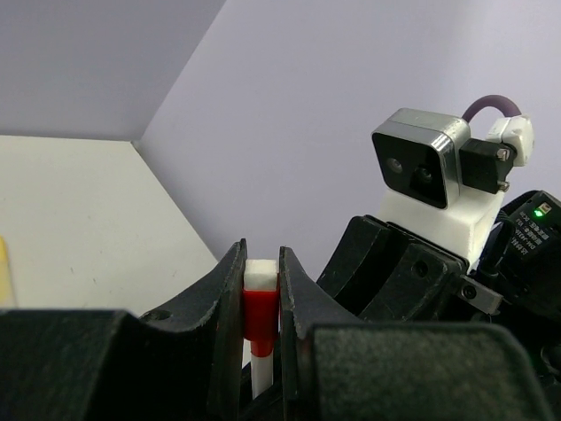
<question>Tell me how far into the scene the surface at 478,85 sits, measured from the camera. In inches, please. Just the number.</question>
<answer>21.3</answer>
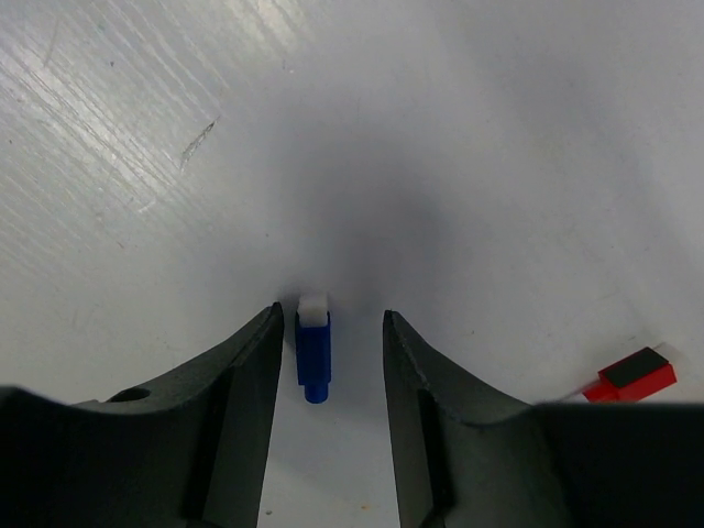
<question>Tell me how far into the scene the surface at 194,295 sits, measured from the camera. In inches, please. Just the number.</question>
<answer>5.9</answer>
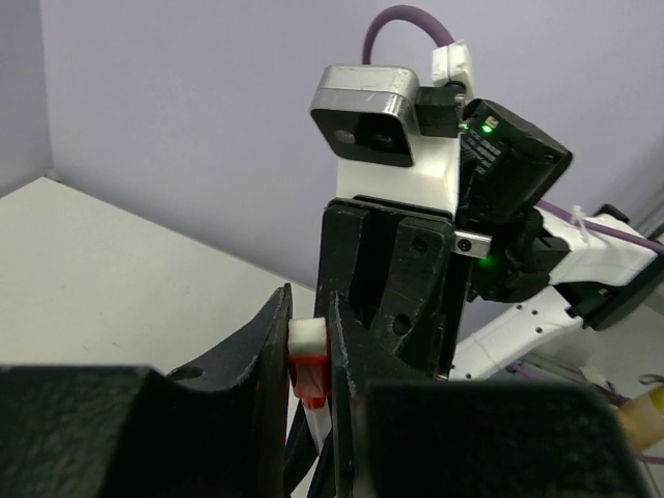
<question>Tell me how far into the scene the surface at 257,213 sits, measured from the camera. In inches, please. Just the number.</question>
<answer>30.7</answer>
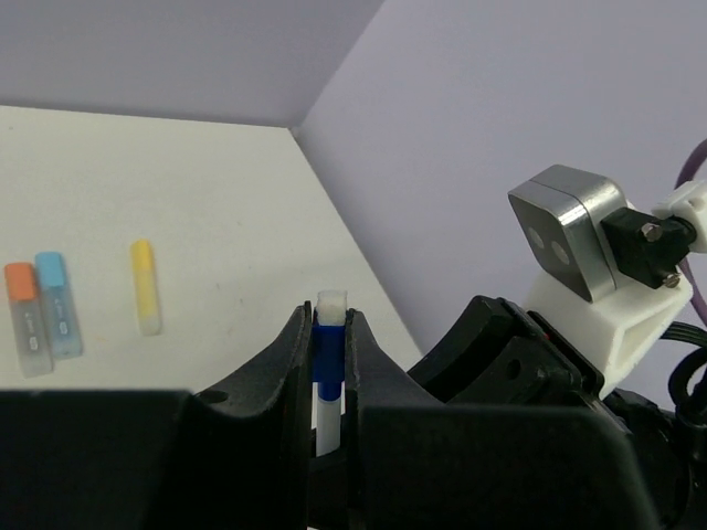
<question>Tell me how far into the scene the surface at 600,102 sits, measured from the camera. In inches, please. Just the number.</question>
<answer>21.0</answer>
